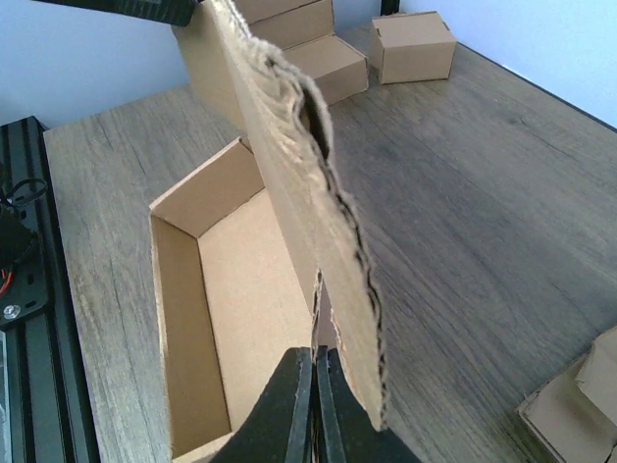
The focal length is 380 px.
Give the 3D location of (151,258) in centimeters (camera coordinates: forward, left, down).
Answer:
(43.9, 18.1, 3.1)

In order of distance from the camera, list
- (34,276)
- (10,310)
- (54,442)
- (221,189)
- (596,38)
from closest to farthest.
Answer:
(221,189) < (54,442) < (10,310) < (34,276) < (596,38)

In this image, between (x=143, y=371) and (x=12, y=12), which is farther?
(x=12, y=12)

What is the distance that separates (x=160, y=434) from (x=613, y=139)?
2.097 ft

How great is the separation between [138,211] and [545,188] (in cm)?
50.7

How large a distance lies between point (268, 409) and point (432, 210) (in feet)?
1.391

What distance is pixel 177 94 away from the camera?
64.4 cm

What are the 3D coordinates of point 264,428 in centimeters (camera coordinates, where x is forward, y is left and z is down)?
(5.8, 0.7, 3.0)

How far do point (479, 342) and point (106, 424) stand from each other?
34.3cm

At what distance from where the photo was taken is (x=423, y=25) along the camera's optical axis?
605 mm

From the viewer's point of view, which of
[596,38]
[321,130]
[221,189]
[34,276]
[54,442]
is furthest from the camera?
[596,38]

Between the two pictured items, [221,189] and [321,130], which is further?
[221,189]

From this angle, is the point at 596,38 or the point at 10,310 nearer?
the point at 10,310

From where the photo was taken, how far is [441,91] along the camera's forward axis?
0.600 metres

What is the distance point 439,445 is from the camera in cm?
30.5

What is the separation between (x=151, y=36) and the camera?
2.138 feet

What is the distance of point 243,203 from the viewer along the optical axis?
307mm

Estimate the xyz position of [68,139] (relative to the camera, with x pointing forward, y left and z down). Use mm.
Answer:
(589, 374, -143)

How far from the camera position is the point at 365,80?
601mm

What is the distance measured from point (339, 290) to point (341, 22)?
853mm

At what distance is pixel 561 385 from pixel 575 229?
0.627ft

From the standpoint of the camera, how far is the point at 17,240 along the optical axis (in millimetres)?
422

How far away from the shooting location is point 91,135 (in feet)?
1.936
